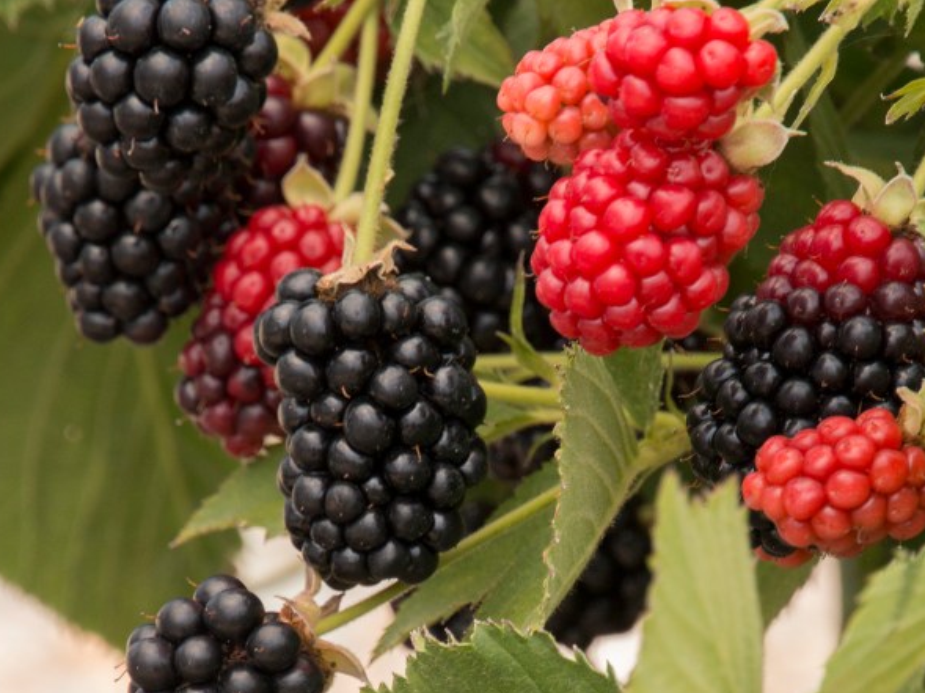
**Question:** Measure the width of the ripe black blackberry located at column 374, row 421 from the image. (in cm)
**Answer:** 1.9

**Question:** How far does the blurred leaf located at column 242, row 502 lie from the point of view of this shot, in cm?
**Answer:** 27.0

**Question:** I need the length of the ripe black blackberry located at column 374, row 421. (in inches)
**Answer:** 1.1

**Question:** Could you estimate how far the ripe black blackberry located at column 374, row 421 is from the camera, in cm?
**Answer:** 23.3

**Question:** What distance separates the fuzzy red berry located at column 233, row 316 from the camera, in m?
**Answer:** 0.268

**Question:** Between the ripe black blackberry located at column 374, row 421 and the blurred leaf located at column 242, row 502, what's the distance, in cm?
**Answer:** 4.1

